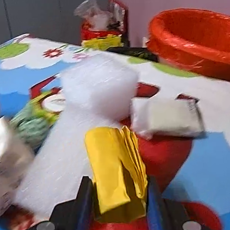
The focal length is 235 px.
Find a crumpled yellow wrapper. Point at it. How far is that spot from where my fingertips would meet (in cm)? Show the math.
Where the fingertips would meet: pixel (118, 187), depth ≈ 13.1 cm
Crumpled yellow wrapper: pixel (116, 173), depth ≈ 11.3 cm
Ahead = object depth - fingertip depth = 11.3 - 13.1 = -1.8 cm
Right of the fingertips ≈ -0.1 cm
Down from the fingertips ≈ -1.2 cm
Straight-line distance = sqrt(ahead^2 + right^2 + down^2) = sqrt((-1.8)^2 + (-0.1)^2 + (-1.2)^2) = 2.2 cm
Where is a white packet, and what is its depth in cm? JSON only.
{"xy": [166, 117], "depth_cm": 22.3}
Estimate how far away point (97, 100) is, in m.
0.22
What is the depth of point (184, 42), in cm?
33.6
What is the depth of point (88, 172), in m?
0.16
